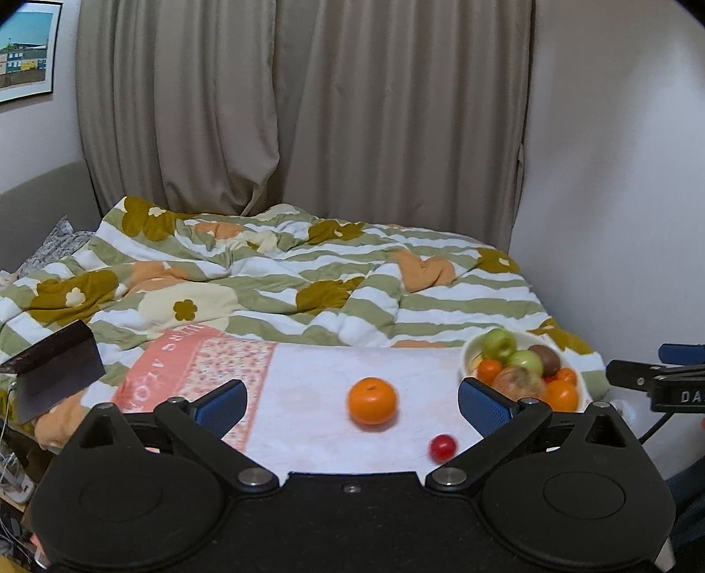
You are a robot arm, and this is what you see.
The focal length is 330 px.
camera depth of the orange at x=373, y=396 (cm): 35.2
the tomato at x=488, y=369 z distance from camera (cm): 40.7
the green apple at x=498, y=343 camera depth (cm): 43.0
the orange at x=373, y=396 width (real) (cm): 5.5
